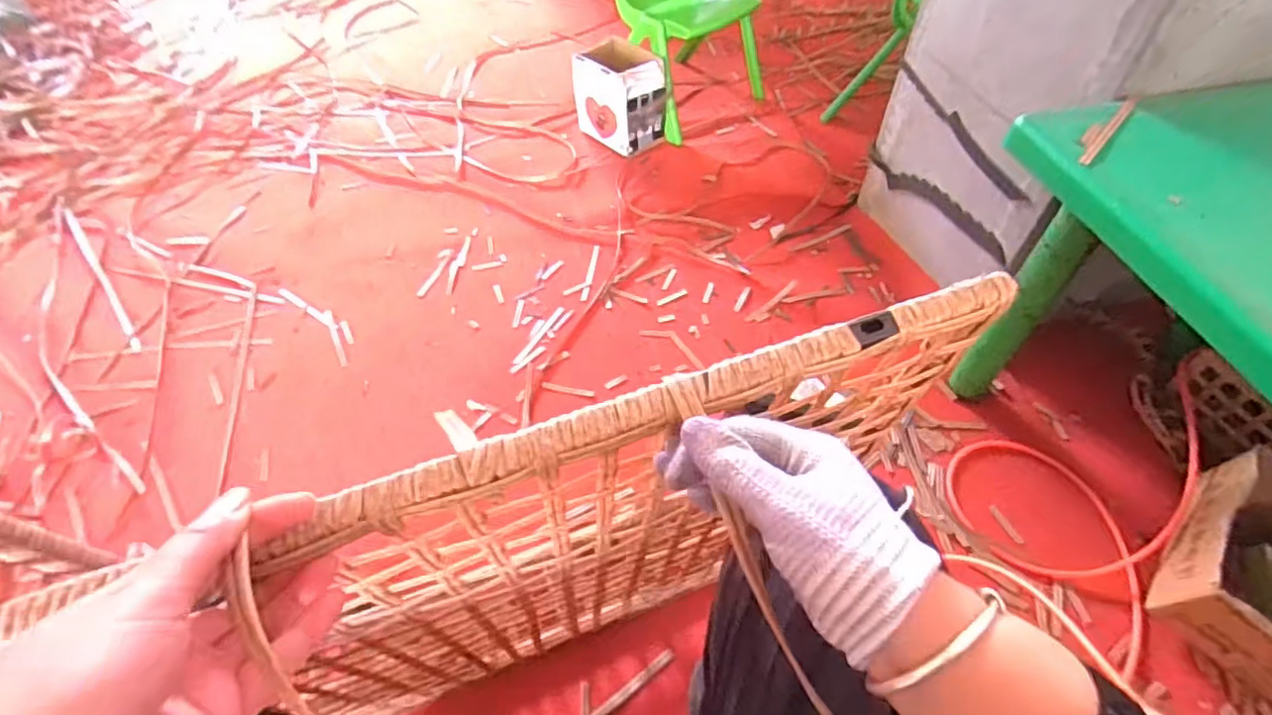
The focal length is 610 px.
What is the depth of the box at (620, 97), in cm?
155.3
